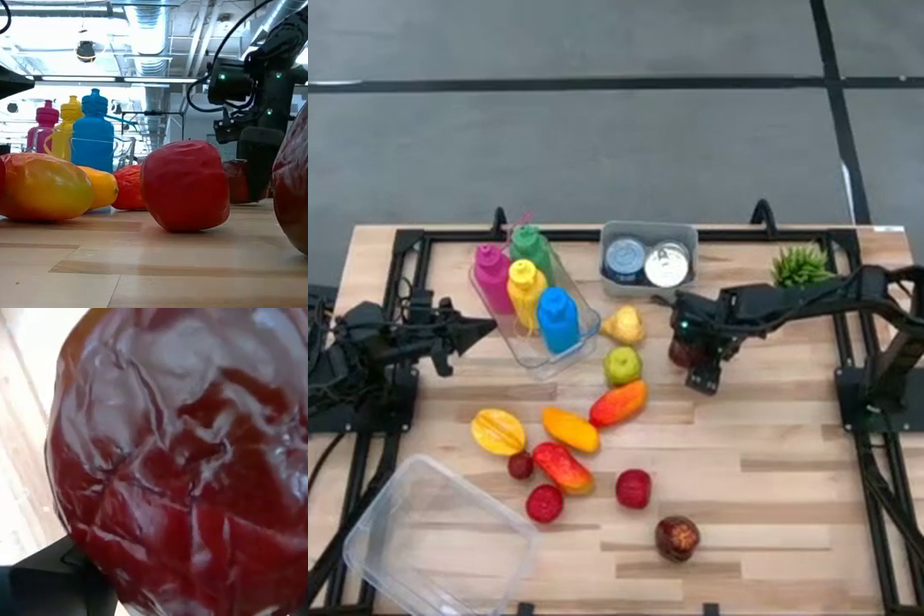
Of the two, the point at (55, 338) and the dark red wrinkled fruit at (221, 454), which is closest to the camera? Use a full sentence. Between the point at (55, 338) and the dark red wrinkled fruit at (221, 454), the one more in the foreground is the dark red wrinkled fruit at (221, 454).
Distance from camera: which is greater, the point at (28, 484) or the point at (174, 383)? Use a full sentence. Between the point at (174, 383) and the point at (28, 484), the one that lies farther from the camera is the point at (28, 484).
distance from camera to the point at (66, 435)? Use m. Use a full sentence. From the lens, the point at (66, 435) is about 0.07 metres away.
For the log: distance between the point at (174, 383) and the dark red wrinkled fruit at (221, 454)? Use m. Use a full sentence. The actual distance between the point at (174, 383) and the dark red wrinkled fruit at (221, 454) is close to 0.02 metres.
What's the depth of the point at (75, 462) in this frame? Use m. Use a full sentence. The point at (75, 462) has a depth from the camera of 0.07 metres.
Tell me the distance from the camera to the point at (183, 463). Use m. Use a full sentence. In camera coordinates, the point at (183, 463) has a depth of 0.06 metres.
Is the point at (72, 586) less than 0.03 metres from the camera? nope
